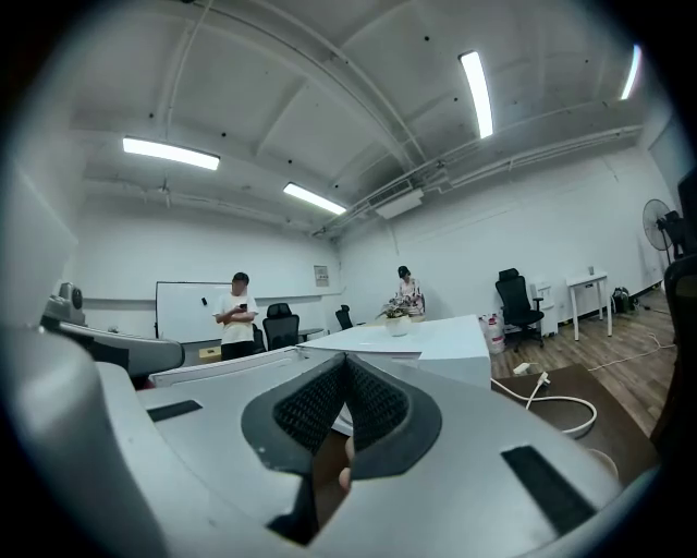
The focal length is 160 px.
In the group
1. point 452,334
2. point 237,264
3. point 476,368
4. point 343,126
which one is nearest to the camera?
point 476,368

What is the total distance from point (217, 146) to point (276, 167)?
950 millimetres

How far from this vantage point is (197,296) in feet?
6.68

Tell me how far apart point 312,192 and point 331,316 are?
301.8 cm

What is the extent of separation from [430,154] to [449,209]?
1.17m

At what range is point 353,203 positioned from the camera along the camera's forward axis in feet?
12.55

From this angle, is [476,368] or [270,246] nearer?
[476,368]

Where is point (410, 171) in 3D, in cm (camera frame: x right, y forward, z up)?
(97.1, 232.7, 168.3)

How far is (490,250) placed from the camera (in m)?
2.40

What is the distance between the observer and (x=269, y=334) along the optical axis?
207.8 centimetres

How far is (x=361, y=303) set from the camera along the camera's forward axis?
423.7cm

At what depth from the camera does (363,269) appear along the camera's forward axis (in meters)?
4.24

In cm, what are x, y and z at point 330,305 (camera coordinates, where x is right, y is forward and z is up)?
(-51.2, 429.3, -79.3)

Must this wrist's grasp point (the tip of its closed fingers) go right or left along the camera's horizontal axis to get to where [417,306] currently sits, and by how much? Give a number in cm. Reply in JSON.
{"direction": "right", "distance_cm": 113.4}

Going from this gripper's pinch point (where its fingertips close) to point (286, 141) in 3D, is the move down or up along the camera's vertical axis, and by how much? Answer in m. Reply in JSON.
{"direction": "up", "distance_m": 2.053}

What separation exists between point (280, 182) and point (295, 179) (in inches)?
10.64

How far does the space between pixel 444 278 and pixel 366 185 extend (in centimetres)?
250.8

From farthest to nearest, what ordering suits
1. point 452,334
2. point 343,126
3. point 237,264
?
point 237,264
point 343,126
point 452,334

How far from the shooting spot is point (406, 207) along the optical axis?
322.1cm

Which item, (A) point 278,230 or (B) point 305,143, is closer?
(B) point 305,143

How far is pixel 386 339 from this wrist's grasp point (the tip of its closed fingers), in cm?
30.9

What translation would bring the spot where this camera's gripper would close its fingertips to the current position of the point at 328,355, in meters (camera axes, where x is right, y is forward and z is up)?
(-0.046, 0.275, -0.145)

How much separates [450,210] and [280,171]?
3.22 m

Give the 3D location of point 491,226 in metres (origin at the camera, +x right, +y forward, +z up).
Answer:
(2.564, 2.379, 0.897)

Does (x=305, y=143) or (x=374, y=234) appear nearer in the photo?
(x=305, y=143)

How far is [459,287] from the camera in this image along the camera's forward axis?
2.76 meters

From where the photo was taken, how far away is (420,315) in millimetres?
2546
